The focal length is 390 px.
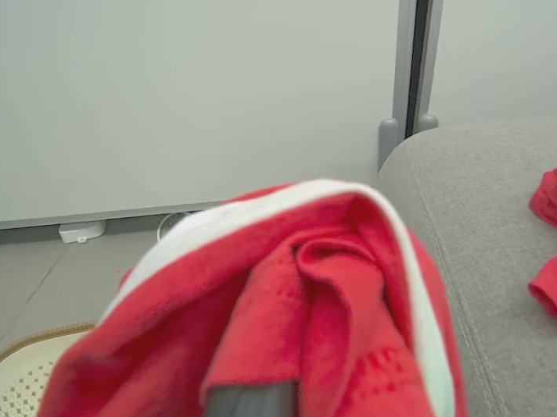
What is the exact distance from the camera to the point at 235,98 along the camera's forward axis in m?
0.716

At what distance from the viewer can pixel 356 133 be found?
756mm

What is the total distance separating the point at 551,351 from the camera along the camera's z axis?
0.694 feet

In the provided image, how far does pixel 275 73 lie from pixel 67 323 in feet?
1.962

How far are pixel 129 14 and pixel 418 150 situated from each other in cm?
51.4

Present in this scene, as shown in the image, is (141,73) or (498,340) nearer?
(498,340)

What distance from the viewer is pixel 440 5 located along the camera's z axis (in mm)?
610

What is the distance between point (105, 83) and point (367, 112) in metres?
0.482

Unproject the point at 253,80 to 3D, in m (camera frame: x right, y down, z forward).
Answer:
(-0.045, -0.233, 0.695)

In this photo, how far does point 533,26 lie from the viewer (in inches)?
24.32

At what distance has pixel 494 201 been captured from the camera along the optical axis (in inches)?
12.70

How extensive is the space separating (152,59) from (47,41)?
17.1cm

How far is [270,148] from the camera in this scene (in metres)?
0.779

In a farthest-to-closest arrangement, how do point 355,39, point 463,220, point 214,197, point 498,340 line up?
point 214,197 > point 355,39 > point 463,220 > point 498,340

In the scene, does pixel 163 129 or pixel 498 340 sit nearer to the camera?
pixel 498 340

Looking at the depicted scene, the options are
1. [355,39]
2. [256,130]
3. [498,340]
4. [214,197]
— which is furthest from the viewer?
[214,197]

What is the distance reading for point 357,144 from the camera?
0.771m

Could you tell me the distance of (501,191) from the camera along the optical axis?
1.077 feet

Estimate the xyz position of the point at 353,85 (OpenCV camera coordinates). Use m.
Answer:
(0.139, -0.231, 0.698)

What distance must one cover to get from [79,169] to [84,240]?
0.652 feet

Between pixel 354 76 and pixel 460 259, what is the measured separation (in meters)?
0.488

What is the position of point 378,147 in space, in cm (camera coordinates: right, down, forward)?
(20.8, -12.7, 77.8)

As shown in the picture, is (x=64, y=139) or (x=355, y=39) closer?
(x=355, y=39)
